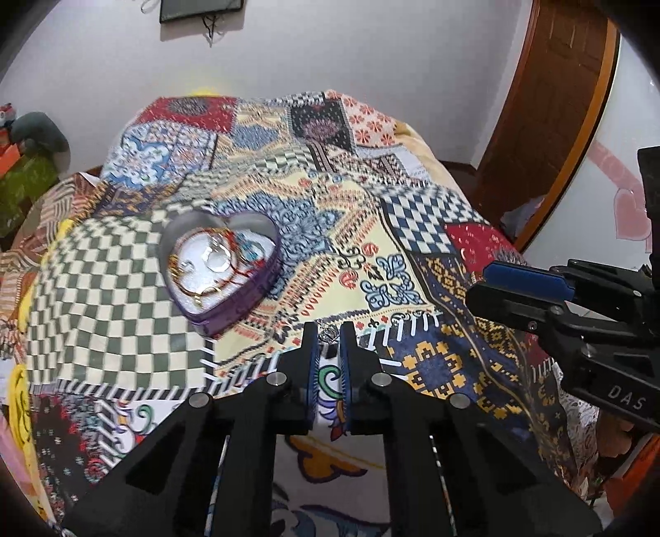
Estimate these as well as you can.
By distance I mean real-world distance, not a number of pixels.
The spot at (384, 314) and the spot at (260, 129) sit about 537 mm from each other.
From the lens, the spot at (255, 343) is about 151 mm away.
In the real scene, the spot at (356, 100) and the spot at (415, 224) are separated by 543 mm, point to point.
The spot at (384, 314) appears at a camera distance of 159 mm.
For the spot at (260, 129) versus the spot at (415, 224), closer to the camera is the spot at (415, 224).
